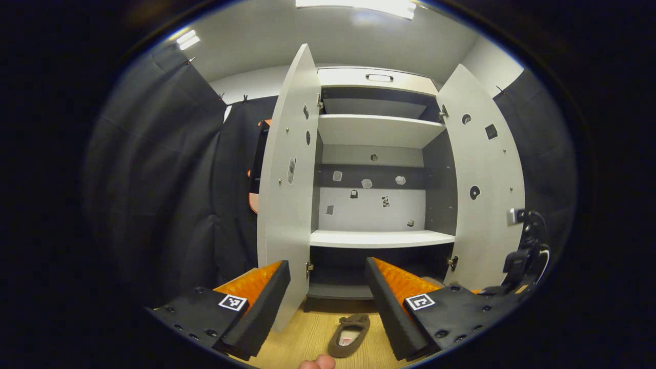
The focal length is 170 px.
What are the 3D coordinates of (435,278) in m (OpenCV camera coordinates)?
(0.439, 0.419, 0.462)

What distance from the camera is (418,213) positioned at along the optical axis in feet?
2.409

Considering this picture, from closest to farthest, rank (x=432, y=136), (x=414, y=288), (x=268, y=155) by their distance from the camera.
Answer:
1. (x=414, y=288)
2. (x=268, y=155)
3. (x=432, y=136)

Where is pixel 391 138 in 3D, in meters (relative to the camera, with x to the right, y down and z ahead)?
(0.296, -0.263, 0.699)

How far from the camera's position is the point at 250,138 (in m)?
1.193

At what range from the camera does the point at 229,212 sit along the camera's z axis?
110.8cm

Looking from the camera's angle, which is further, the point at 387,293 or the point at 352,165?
the point at 352,165

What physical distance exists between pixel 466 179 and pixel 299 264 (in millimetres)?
586

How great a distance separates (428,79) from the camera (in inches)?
22.07

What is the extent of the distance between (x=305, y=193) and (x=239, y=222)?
97.8 cm

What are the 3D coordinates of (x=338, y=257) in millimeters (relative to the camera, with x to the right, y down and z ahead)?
(51, 392, 748)

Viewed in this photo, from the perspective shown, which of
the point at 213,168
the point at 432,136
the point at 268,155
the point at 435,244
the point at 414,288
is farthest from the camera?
the point at 213,168

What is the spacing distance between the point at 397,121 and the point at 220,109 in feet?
4.831

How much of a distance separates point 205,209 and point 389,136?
1.311 meters

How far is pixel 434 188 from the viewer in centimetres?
64.2

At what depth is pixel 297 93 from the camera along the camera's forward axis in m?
0.325

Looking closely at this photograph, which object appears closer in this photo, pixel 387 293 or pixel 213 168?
pixel 387 293

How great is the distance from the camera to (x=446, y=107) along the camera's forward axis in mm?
450

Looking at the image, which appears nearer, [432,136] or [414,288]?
[414,288]

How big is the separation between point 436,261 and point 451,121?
641mm

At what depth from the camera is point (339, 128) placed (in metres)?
0.659

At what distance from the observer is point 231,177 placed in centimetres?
114.0

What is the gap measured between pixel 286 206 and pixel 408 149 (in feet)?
2.442
